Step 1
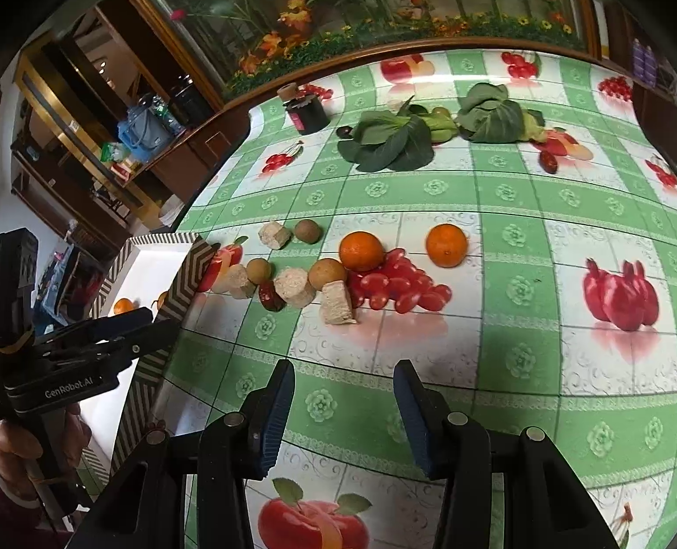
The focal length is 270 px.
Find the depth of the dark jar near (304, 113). 37.0 centimeters
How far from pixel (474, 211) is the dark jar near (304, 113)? 30.9 centimeters
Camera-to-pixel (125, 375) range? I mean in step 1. 25.2 centimeters
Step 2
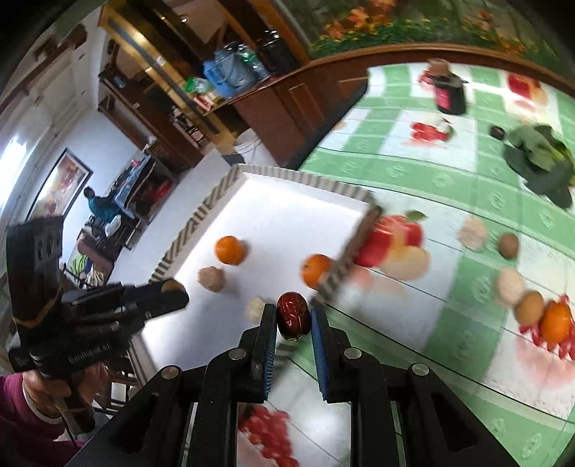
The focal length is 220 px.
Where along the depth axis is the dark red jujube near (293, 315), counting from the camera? 11.5 centimeters
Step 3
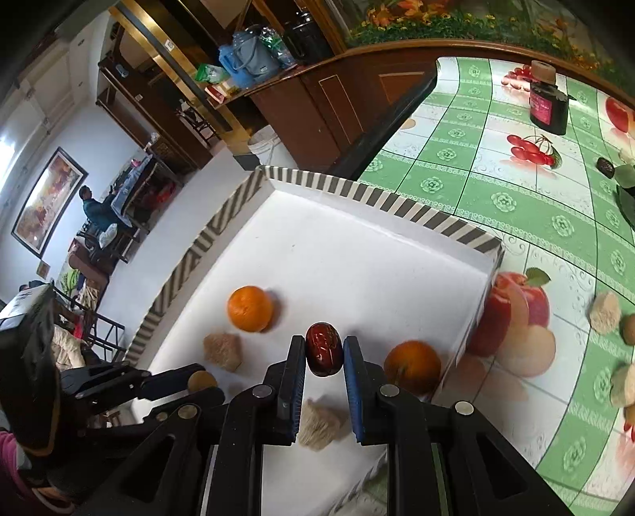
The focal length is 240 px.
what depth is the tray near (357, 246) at 18.3 centimeters
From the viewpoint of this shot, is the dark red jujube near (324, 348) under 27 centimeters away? yes
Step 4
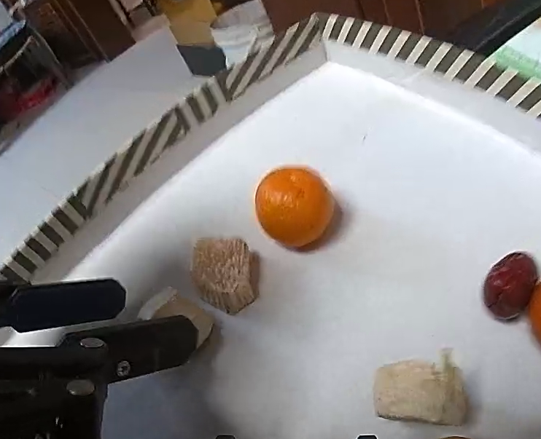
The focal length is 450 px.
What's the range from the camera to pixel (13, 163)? 273.7 centimeters
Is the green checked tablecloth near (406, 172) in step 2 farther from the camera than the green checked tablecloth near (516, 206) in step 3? yes
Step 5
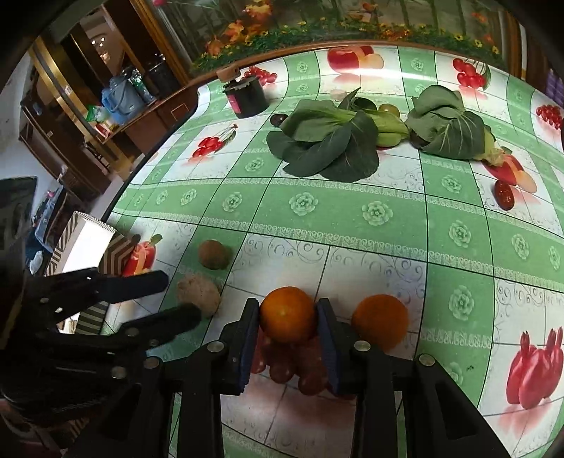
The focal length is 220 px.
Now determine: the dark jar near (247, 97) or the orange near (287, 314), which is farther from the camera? the dark jar
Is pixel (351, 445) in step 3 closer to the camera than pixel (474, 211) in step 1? yes
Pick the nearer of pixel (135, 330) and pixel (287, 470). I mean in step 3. pixel (287, 470)
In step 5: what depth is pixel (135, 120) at 97.8 centimeters
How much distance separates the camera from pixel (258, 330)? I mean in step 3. 17.1 centimeters
